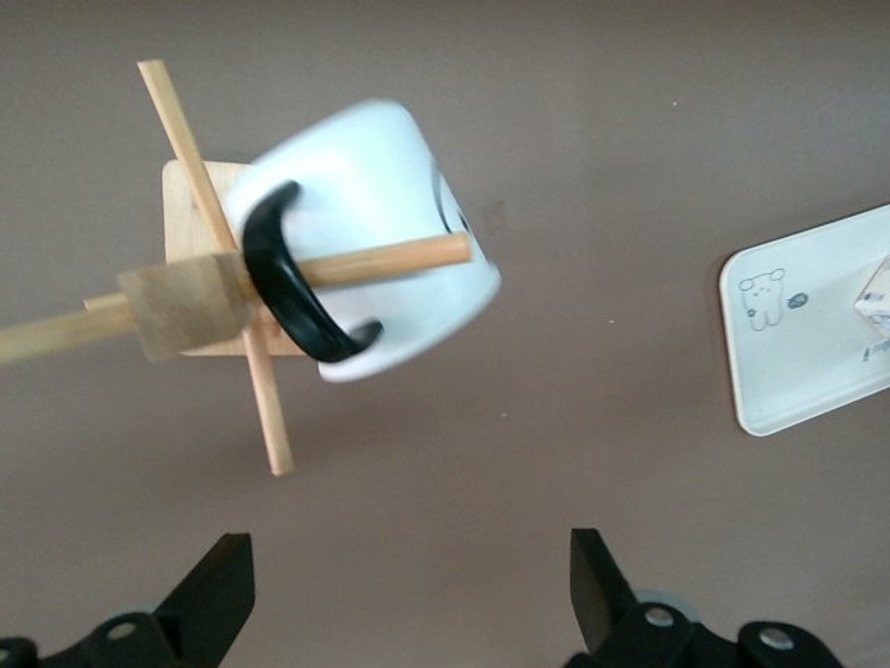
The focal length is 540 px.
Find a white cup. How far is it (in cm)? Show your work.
Pixel: (366, 173)
Endpoints: (300, 134), (423, 349)
Apparent size = sqrt((423 - 300)^2 + (349 - 134)^2) = 248 px
True size: about 9.7 cm
Depth = focal length * true size / apparent size = 540 * 9.7 / 248 = 21.1 cm
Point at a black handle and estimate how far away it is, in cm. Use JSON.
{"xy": [276, 277], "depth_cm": 16.6}
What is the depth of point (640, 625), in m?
0.102
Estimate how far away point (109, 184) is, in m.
0.430
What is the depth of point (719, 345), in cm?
59.3
